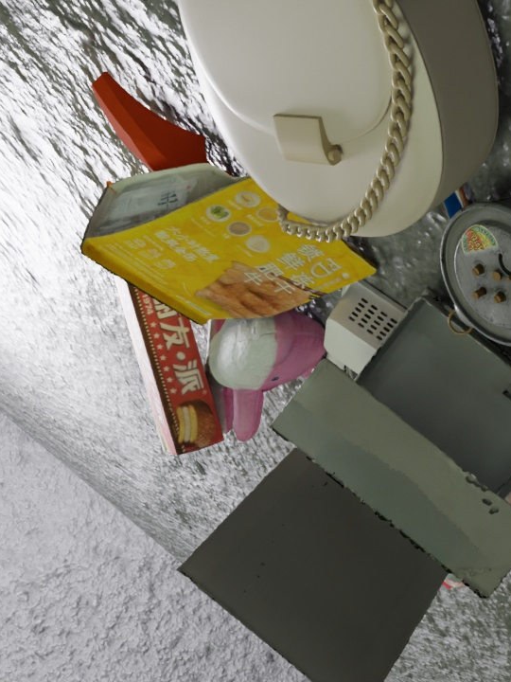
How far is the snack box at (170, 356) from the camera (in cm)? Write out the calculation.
Opposite edges: (129, 284), (180, 454)
Real span ≈ 20.8 cm
Apparent span = √((180 - 129)² + (454 - 284)²) = 177 px
Focal length ≈ 870 px
Depth = focal length · real span / apparent span = 870 · 20.8 / 177 = 102.2 cm
